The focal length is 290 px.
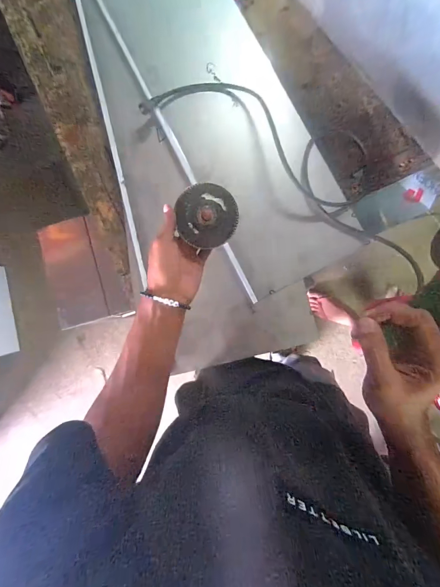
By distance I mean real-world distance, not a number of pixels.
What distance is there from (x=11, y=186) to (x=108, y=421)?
1.823 m

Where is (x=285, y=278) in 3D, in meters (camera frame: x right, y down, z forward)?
(0.125, -0.030, 0.565)

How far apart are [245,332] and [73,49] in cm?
70.0

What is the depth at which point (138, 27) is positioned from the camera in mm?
558

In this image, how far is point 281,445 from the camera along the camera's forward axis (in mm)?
420

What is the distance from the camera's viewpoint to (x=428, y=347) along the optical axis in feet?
0.847

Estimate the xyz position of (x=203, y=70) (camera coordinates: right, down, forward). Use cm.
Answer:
(-3.4, -45.4, 56.6)

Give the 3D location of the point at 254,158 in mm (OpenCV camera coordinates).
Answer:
(67, -268, 567)

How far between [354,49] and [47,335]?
5.461ft

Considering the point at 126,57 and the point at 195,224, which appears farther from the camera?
the point at 126,57

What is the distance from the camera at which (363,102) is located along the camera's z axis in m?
0.582

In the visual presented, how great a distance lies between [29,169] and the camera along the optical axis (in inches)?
64.37

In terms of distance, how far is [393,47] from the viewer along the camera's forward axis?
0.499 metres

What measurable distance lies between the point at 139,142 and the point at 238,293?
0.364 meters

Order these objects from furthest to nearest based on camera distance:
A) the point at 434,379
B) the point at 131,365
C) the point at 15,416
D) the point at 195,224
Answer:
the point at 15,416
the point at 195,224
the point at 131,365
the point at 434,379

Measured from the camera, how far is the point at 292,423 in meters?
0.439

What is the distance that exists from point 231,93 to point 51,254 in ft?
2.053

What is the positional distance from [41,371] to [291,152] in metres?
1.559

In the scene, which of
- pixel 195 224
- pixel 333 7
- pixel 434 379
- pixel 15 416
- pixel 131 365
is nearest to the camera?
pixel 434 379

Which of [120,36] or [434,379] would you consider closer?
[434,379]

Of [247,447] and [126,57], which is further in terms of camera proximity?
[126,57]

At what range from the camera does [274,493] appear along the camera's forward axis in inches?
15.17

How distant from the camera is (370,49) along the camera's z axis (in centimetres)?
53.4
